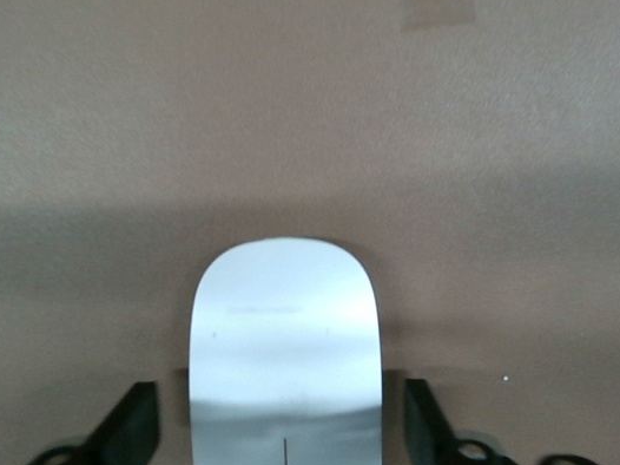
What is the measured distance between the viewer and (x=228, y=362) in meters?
0.137

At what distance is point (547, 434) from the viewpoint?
151 mm

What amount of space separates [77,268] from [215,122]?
0.065m

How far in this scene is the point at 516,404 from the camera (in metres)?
0.150

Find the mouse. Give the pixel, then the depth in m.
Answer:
[284, 346], 0.137 m

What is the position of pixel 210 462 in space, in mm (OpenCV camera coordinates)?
(-30, 70, 140)

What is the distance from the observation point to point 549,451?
5.97 inches

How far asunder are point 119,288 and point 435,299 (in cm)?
10.1

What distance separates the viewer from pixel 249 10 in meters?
0.135

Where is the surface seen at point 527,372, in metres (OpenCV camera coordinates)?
(0.071, 0.045, 0.148)

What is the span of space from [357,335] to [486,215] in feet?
0.179

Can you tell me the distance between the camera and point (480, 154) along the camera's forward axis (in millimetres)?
140

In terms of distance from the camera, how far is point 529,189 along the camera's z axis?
0.141 metres

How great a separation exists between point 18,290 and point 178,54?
0.092 metres

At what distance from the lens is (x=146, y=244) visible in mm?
145
